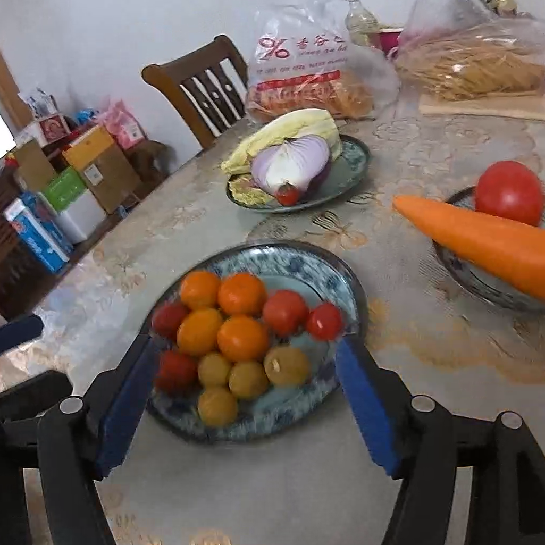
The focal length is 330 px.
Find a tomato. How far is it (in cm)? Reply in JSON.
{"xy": [285, 311], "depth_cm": 20.5}
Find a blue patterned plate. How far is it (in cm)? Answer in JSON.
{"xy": [303, 268], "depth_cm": 25.8}
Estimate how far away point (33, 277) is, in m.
1.53
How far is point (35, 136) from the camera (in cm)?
141.9
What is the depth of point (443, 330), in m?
0.18
